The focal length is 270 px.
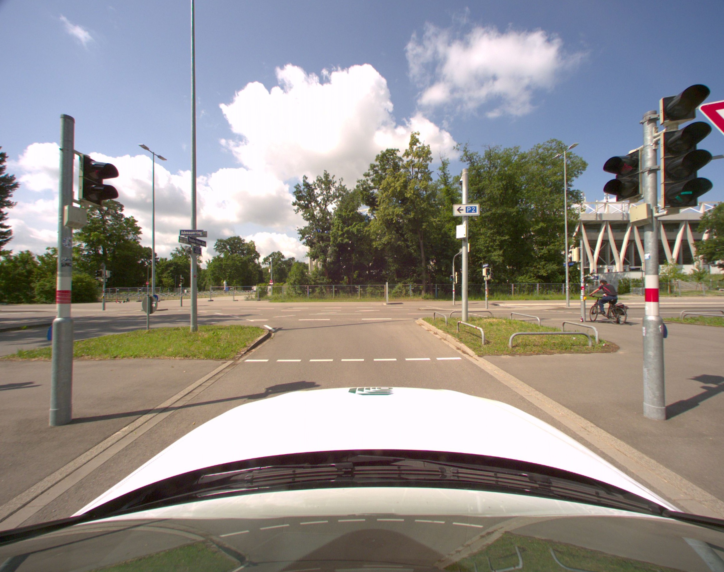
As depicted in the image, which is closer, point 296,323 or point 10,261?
point 296,323

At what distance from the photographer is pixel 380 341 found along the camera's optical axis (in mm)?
7672

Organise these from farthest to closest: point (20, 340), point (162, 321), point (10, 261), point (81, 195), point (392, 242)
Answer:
point (10, 261) → point (392, 242) → point (162, 321) → point (20, 340) → point (81, 195)

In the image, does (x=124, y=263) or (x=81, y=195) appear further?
(x=124, y=263)

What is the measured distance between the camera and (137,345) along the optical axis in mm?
6720

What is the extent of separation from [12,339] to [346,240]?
3035 cm

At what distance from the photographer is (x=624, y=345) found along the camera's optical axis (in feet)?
21.2

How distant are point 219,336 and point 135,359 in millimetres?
2188

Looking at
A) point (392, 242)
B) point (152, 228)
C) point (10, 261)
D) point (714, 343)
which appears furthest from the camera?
point (10, 261)

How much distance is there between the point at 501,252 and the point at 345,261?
71.2 feet

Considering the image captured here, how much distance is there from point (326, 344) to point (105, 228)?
74.0 metres

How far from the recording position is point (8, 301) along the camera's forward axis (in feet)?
114

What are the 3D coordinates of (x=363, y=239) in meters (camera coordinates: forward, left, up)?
(37.60, 0.49, 6.14)

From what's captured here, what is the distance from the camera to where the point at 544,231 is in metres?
39.8

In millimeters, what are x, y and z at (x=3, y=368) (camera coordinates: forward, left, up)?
(5253, 7053, -1608)

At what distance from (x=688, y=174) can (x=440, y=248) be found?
36.8 m

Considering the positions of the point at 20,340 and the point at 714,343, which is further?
the point at 20,340

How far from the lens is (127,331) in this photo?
362 inches

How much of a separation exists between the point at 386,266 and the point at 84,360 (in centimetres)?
3525

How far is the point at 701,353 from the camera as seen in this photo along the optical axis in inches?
219

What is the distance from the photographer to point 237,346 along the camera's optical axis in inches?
268

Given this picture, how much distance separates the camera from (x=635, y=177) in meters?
3.23

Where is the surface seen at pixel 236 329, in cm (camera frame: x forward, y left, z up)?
(906, 438, -149)
